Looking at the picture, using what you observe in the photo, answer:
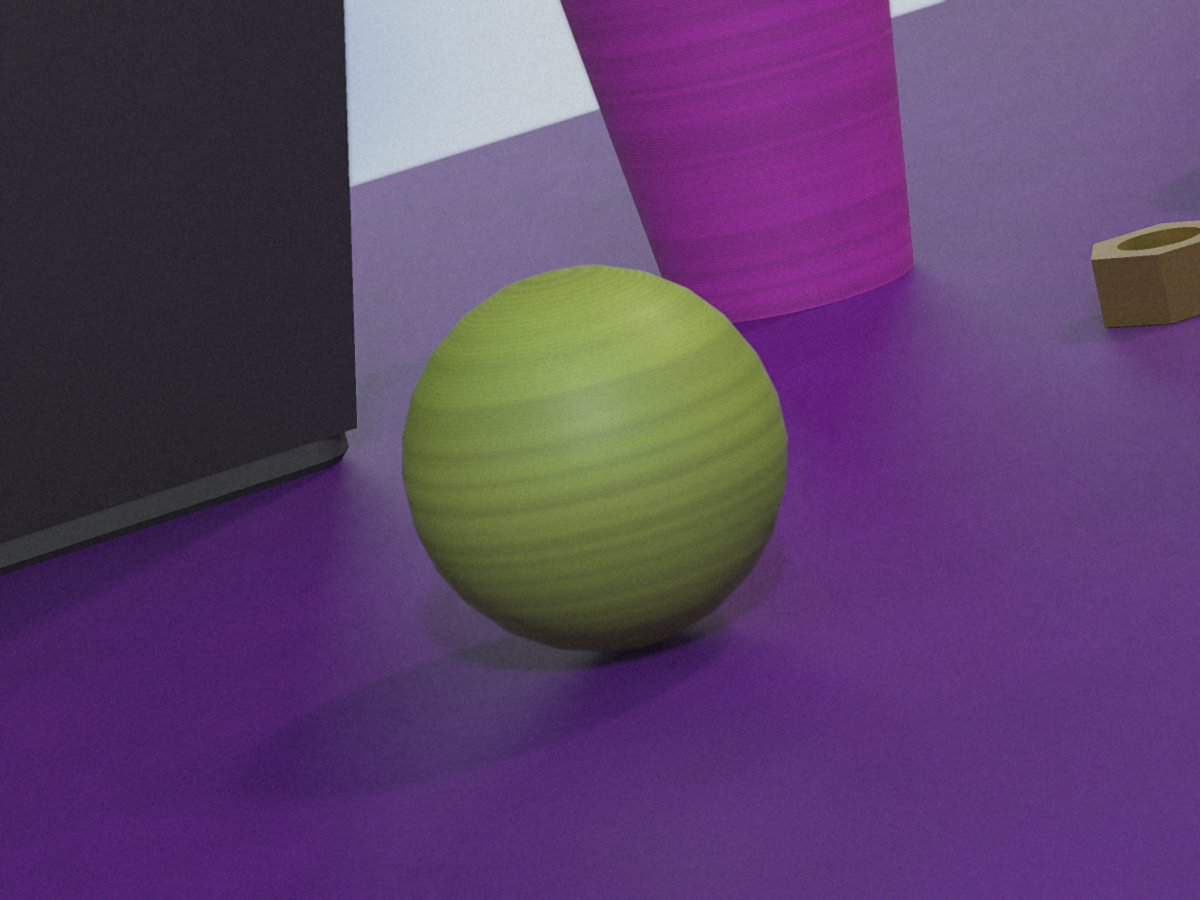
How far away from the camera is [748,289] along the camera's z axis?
694 mm

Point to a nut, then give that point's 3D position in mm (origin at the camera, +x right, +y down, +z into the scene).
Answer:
(1149,275), at (102, -32, 597)

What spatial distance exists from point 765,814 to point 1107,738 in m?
0.04

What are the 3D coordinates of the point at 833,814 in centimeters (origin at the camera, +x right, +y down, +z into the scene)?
(2.8, 4.4, 38.6)

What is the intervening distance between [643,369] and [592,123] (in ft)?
2.18

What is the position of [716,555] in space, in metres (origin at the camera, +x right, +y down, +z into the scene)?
(0.017, 0.015, 0.455)

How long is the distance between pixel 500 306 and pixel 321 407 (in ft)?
0.61

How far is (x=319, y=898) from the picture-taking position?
40.1cm

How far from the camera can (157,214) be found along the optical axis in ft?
1.94

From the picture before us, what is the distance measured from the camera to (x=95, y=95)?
56.6 cm

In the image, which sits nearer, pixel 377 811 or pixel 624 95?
pixel 377 811

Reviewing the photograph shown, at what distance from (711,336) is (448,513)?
4.5 centimetres

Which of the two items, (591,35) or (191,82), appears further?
(591,35)

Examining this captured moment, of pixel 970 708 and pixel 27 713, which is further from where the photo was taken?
pixel 27 713

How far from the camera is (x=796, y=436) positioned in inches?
22.90

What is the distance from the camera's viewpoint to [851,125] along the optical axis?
2.255ft

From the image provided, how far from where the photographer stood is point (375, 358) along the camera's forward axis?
2.498 ft

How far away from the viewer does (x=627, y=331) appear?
0.45m
